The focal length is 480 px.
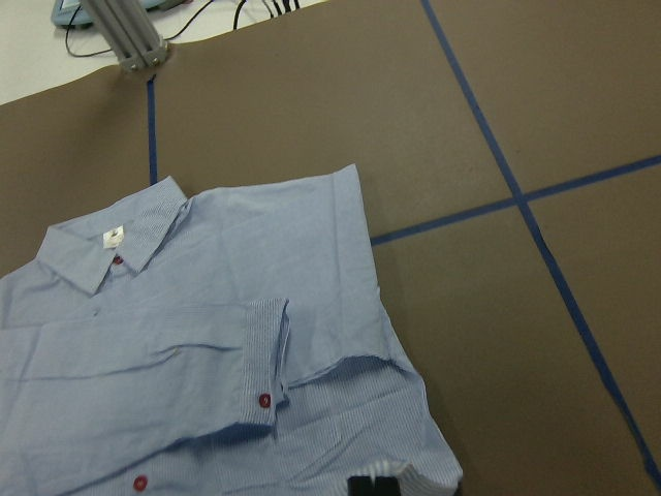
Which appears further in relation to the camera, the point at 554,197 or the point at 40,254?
the point at 40,254

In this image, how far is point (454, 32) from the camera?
0.619 meters

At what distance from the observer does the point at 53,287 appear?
0.546m

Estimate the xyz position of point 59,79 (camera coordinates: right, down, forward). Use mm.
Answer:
(-516, -317, 902)

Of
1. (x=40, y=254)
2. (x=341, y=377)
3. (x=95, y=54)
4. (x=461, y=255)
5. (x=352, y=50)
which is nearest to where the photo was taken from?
(x=341, y=377)

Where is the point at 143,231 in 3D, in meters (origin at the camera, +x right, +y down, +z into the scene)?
(-0.220, -0.017, 0.558)

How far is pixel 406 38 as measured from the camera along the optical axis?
2.066 ft

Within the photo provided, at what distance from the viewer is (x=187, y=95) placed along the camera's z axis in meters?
0.656

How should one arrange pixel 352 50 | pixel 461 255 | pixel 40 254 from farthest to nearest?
pixel 352 50 > pixel 40 254 > pixel 461 255

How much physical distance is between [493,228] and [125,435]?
1.347 ft

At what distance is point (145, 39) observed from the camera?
655 mm

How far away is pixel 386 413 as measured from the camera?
419 millimetres

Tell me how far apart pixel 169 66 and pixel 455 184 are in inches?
17.74

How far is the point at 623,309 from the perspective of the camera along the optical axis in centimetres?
42.5

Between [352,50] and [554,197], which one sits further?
[352,50]

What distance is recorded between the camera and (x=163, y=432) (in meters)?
0.447

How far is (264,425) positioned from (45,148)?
504mm

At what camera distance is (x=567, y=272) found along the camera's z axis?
17.71 inches

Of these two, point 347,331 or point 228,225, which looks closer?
point 347,331

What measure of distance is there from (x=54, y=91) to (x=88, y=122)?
0.106 metres

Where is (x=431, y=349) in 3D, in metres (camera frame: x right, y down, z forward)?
(0.092, 0.095, 0.440)

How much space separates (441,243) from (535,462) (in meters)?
0.211

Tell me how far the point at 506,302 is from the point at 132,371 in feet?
1.225
